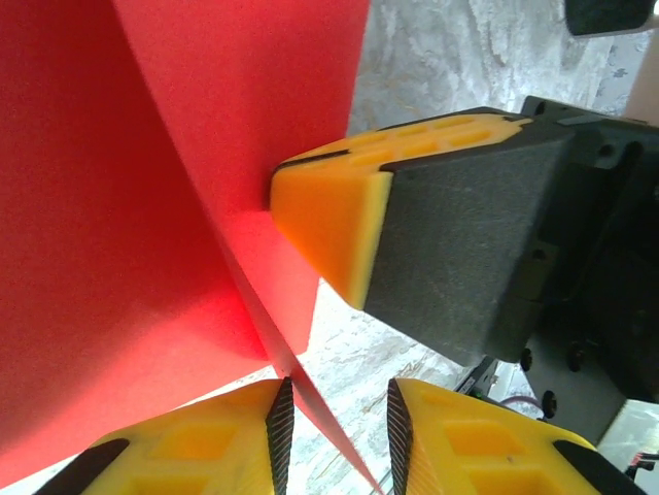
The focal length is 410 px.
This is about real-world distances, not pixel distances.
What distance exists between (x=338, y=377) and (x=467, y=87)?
0.154 metres

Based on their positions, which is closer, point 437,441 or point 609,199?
point 437,441

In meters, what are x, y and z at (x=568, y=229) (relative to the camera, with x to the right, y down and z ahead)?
(0.055, -0.004, 0.094)

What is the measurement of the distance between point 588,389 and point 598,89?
1.883 ft

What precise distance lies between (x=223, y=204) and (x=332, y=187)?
0.101 ft

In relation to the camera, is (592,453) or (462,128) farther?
(462,128)

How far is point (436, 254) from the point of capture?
3.54 inches

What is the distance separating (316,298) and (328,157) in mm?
64

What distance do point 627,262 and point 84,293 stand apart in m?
0.114

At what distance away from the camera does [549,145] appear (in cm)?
7.8

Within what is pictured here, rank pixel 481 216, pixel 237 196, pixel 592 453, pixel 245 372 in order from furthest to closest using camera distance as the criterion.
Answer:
1. pixel 245 372
2. pixel 237 196
3. pixel 481 216
4. pixel 592 453

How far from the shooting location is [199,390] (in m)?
0.119

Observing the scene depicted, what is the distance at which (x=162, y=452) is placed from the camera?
61mm

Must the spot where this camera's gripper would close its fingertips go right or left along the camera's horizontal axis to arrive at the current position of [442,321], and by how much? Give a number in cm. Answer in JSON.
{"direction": "right", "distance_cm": 2.5}

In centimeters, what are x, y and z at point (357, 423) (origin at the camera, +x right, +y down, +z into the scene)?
(1.3, 9.6, 22.0)

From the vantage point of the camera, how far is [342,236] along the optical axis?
93 mm

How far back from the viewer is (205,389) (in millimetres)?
120

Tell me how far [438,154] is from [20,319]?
0.292 feet

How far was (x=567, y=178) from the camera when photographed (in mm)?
89

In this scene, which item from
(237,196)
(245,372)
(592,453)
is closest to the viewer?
(592,453)

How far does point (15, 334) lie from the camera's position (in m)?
0.076

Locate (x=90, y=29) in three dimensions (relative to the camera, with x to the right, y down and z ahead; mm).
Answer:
(-43, -38, 70)

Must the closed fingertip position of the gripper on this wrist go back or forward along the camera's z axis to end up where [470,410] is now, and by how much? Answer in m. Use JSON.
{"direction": "back", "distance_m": 0.020}

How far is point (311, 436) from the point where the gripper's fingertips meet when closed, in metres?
0.103

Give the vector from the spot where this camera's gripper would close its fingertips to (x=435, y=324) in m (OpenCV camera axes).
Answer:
(0.023, -0.017, 0.005)

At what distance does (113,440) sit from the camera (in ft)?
0.208

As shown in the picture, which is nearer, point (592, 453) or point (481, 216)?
point (592, 453)
